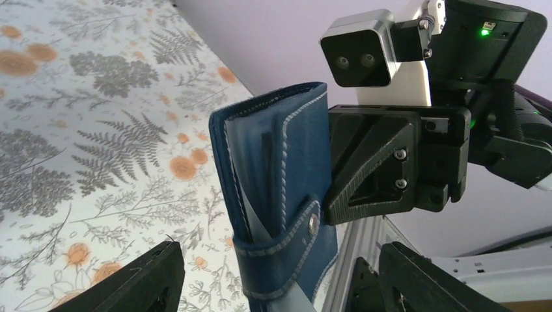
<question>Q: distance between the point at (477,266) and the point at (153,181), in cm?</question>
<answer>It's about 45.9 cm.</answer>
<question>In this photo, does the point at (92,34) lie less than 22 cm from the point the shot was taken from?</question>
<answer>no</answer>
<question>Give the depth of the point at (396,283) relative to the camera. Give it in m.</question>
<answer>Maybe 0.076 m.</answer>
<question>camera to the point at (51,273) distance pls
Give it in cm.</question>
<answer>I'd say 26.4 cm.</answer>
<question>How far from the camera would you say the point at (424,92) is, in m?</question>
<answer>0.185 m, roughly.</answer>
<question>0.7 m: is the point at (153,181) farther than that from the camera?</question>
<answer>no</answer>
